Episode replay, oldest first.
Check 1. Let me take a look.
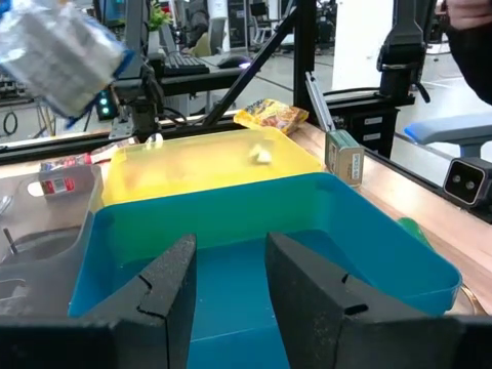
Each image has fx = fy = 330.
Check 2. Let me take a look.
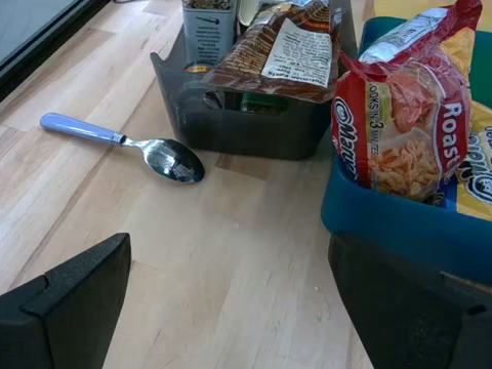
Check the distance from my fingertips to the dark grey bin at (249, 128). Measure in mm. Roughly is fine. 151
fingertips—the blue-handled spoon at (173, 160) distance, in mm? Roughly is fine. 160
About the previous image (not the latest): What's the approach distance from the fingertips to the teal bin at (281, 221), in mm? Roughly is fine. 245
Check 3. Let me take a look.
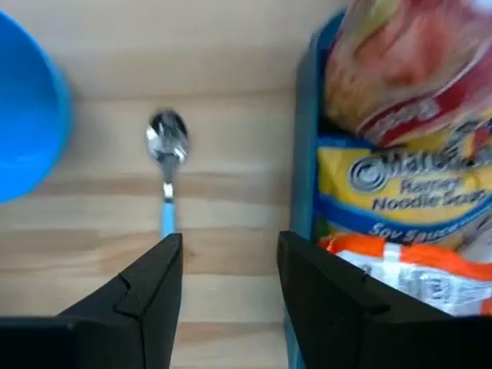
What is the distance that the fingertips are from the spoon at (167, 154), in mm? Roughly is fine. 147
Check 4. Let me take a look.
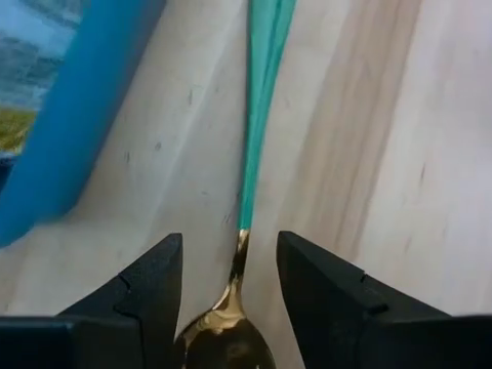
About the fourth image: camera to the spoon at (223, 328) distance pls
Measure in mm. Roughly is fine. 117
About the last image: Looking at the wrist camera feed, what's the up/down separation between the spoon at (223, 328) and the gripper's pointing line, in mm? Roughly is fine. down 32
